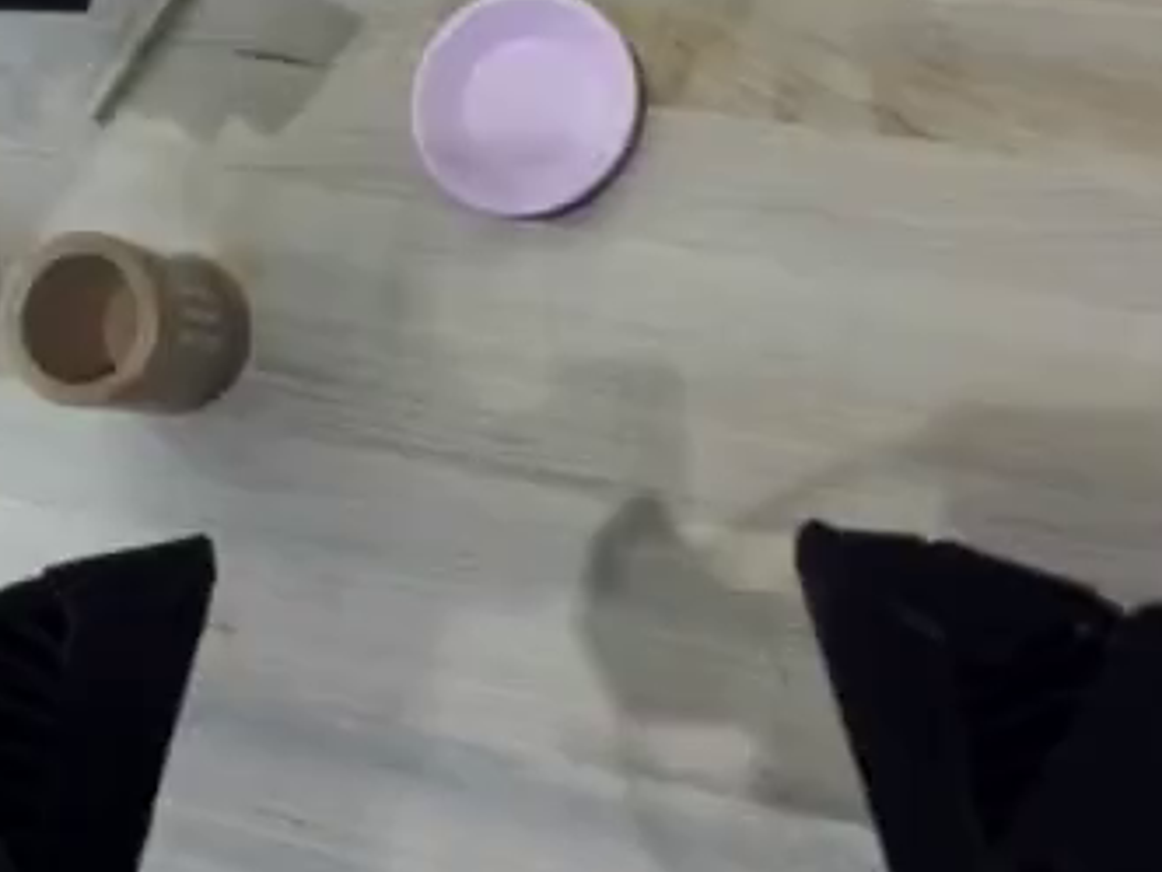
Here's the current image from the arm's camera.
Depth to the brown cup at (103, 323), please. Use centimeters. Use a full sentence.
The estimated depth of the brown cup at (103, 323) from the camera is 46 centimeters.
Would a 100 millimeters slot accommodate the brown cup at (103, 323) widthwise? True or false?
true
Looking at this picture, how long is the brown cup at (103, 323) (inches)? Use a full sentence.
At its longest, the brown cup at (103, 323) measures roughly 3 inches.
